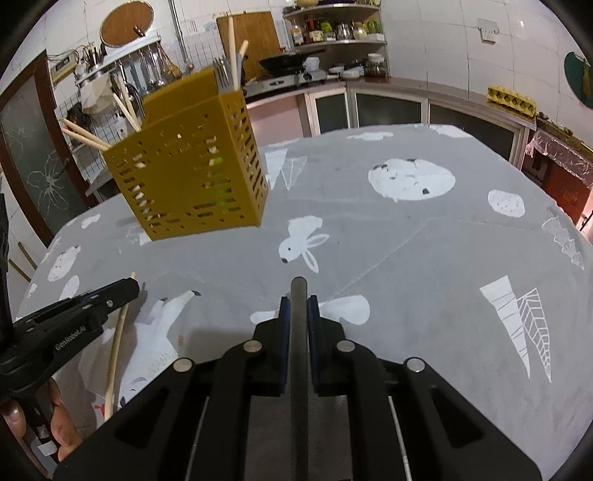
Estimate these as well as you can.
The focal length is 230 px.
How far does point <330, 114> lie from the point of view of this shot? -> About 121.6 cm.
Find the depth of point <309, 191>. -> Approximately 24.7 cm.
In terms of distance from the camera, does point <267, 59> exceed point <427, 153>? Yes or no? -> Yes
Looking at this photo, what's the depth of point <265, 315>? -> The depth is 15.1 cm.
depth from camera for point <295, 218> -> I'd say 21.8 cm.
